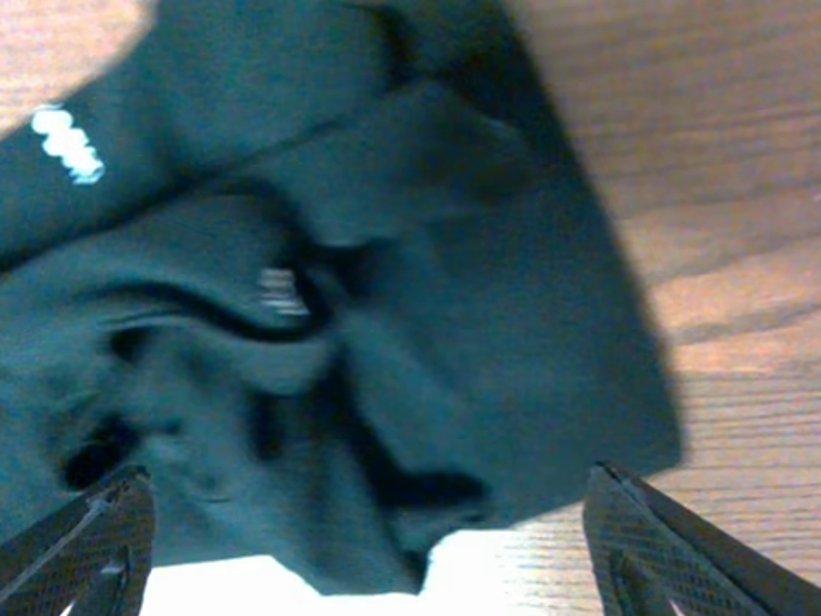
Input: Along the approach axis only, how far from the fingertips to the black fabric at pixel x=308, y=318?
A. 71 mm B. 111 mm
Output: B
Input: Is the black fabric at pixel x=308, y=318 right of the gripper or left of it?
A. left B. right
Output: A
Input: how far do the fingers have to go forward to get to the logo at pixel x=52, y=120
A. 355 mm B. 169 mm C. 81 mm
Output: B
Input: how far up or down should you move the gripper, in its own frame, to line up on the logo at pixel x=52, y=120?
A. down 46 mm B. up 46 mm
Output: B
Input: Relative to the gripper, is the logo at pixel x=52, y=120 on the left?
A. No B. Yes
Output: B
